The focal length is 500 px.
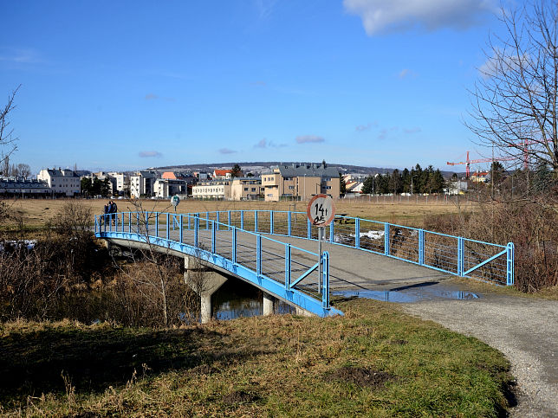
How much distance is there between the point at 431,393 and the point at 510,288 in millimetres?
8007

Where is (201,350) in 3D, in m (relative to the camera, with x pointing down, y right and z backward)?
(2.21, -1.21, -7.89)

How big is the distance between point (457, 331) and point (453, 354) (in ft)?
5.07

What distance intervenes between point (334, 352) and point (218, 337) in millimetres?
2497

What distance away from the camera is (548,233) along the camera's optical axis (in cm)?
1844

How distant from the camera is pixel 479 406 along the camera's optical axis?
519cm

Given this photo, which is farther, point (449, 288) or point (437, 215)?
point (437, 215)

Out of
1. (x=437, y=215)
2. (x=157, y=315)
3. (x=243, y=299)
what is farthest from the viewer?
(x=437, y=215)

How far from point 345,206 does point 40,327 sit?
59.6m

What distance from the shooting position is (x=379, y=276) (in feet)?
45.3

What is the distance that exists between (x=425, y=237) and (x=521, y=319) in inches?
575

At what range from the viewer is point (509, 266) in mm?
12906

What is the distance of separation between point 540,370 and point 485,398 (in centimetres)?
166

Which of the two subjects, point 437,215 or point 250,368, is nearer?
point 250,368

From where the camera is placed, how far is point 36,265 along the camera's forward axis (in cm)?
1788

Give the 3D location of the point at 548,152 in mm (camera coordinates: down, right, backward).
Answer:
(-1274, 6107, -11422)

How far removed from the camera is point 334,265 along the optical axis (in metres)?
15.3

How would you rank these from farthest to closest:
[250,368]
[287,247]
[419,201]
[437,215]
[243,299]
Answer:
[419,201]
[437,215]
[243,299]
[287,247]
[250,368]

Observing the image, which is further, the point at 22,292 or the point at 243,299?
the point at 243,299

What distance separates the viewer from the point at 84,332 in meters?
9.84

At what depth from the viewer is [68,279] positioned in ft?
80.6

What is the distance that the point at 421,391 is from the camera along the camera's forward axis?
5566 millimetres

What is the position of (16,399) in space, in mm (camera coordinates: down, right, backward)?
(2205, -3032, -5840)
